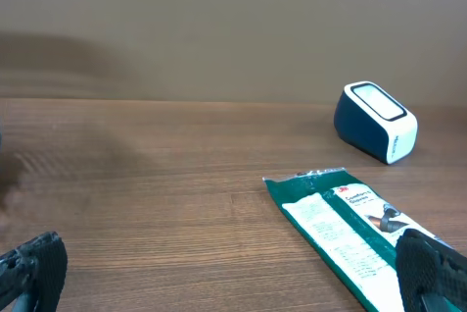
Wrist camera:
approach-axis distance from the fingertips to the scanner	36.2 centimeters.
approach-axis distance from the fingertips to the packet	18.9 centimeters.
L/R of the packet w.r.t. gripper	Right.
